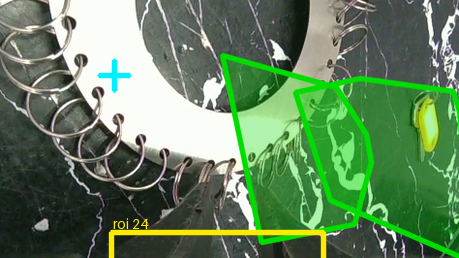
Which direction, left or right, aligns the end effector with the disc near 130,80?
left

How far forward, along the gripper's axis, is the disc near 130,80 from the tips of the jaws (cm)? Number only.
2.6

